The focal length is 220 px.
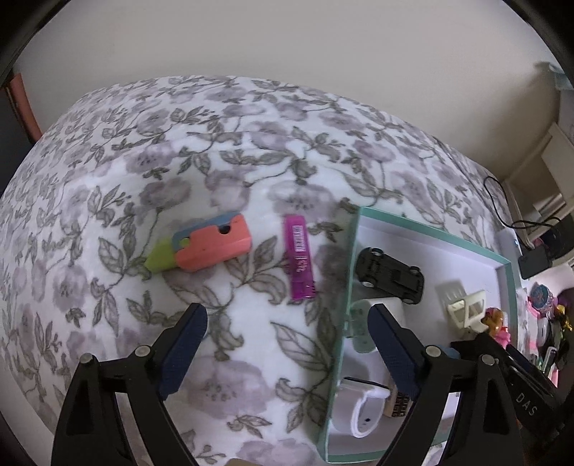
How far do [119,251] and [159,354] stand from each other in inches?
6.86

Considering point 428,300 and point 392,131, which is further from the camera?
point 392,131

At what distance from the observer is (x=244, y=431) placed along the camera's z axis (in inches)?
5.27

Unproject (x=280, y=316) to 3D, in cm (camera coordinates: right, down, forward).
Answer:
(-0.5, 6.0, 18.2)

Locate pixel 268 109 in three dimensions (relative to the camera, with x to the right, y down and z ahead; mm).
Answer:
(-28, -219, 305)

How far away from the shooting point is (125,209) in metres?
0.204

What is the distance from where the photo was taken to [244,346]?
16.7 cm

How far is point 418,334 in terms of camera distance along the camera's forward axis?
0.182 metres

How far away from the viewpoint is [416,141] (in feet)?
1.075

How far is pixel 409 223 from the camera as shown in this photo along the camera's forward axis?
0.681 ft

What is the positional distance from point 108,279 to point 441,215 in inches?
16.52

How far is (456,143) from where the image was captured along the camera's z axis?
14.92 inches

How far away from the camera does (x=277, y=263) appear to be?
201 mm

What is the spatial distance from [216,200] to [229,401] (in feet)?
0.638

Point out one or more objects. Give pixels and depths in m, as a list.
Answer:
- purple lighter (299, 266): 0.192 m
- flowered blanket (222, 169): 0.240 m
- orange carrot knife (208, 247): 0.178 m

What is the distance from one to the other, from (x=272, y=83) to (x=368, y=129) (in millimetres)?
213

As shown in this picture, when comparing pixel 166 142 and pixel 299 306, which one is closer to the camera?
pixel 299 306

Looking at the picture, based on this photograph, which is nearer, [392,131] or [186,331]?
[186,331]
